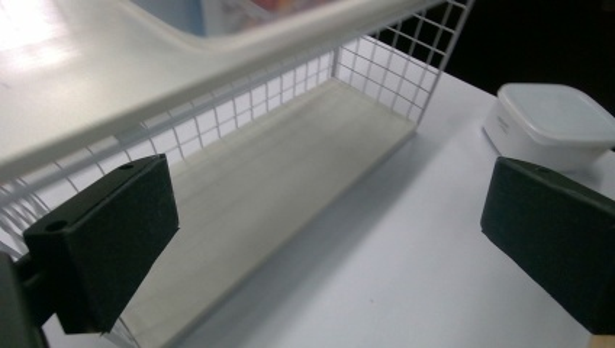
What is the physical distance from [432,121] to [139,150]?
0.39 metres

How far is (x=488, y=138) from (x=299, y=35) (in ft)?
1.25

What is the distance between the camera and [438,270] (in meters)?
0.30

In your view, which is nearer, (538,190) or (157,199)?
(538,190)

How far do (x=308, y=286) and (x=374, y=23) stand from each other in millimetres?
218

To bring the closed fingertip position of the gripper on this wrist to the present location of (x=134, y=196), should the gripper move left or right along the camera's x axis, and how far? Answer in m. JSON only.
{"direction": "left", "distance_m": 0.051}

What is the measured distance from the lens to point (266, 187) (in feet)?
1.09

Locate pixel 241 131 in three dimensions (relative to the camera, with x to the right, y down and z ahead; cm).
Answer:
(-8.1, -5.3, 38.6)

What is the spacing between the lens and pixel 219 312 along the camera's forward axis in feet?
0.86

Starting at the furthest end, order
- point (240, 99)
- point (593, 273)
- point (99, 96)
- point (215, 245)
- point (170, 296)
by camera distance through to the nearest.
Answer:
point (240, 99)
point (215, 245)
point (170, 296)
point (99, 96)
point (593, 273)

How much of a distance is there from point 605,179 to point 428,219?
267mm

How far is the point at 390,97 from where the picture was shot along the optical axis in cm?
48.6

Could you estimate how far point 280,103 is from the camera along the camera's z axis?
430 millimetres

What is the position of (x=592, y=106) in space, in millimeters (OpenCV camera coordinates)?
(363, -86, 398)

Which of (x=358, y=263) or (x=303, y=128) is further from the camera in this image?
(x=303, y=128)

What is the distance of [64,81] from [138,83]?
0.091 feet

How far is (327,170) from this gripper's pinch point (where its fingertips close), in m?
0.24

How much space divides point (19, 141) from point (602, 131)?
20.16 inches

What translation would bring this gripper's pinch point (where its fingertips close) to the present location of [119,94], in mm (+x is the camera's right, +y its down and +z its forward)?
(-82, -32, 8)

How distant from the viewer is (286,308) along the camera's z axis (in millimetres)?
269

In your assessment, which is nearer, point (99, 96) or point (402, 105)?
point (99, 96)

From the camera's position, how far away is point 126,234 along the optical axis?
0.07 meters

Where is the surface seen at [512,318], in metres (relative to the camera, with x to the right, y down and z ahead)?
(0.183, 0.129, 0.279)

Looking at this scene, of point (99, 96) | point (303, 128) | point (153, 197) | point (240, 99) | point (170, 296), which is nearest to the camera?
point (153, 197)

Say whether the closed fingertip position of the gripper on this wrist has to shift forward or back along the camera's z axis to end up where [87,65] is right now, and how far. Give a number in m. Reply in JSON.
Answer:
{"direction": "forward", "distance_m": 0.019}

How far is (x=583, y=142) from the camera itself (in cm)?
35.4

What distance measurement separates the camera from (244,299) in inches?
10.65
